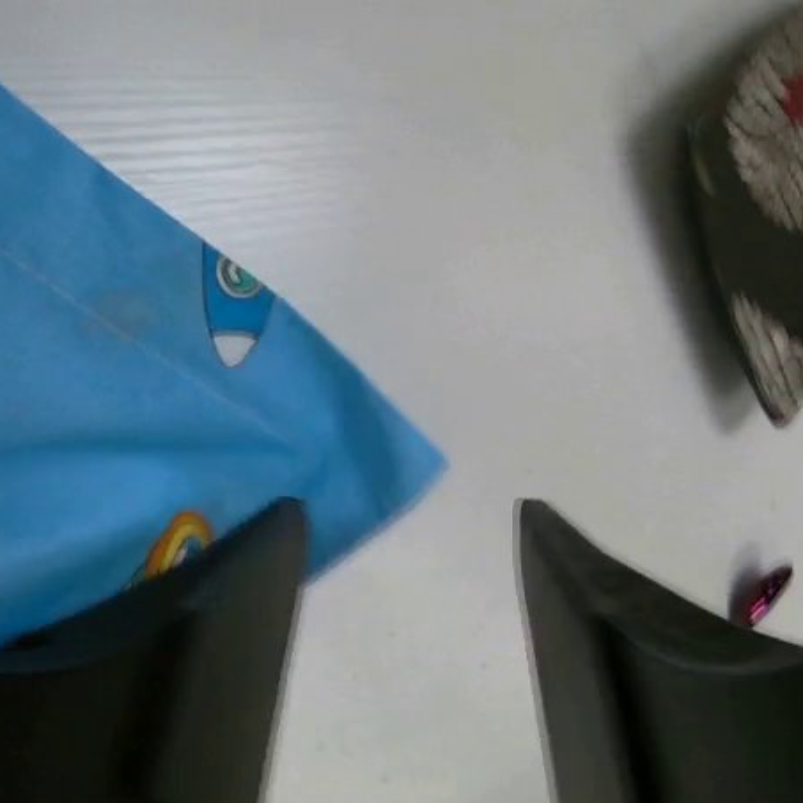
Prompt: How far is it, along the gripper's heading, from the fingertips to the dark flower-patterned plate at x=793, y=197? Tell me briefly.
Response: 27.6 cm ahead.

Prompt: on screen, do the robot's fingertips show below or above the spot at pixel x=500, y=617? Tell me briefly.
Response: The robot's fingertips appear above the spot at pixel x=500, y=617 in the picture.

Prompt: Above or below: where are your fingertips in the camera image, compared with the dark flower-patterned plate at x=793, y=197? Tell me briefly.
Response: The fingertips appear below the dark flower-patterned plate at x=793, y=197 in the camera image.

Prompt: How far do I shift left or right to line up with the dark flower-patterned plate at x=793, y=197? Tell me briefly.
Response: About 21.5 cm right, I think.

